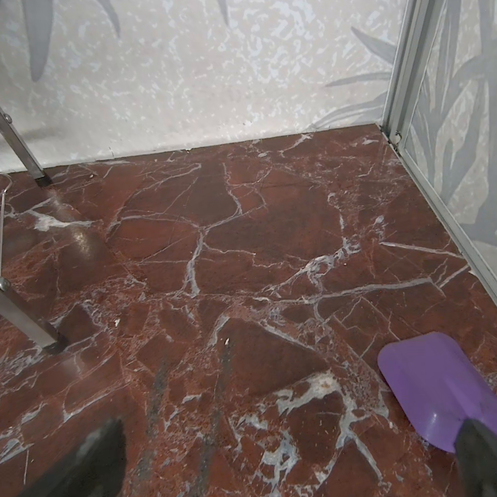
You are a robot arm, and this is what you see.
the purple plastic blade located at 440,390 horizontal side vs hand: right
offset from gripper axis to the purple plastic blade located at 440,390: right: 114 millimeters / down: 111 millimeters
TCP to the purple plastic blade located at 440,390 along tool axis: 108 millimeters
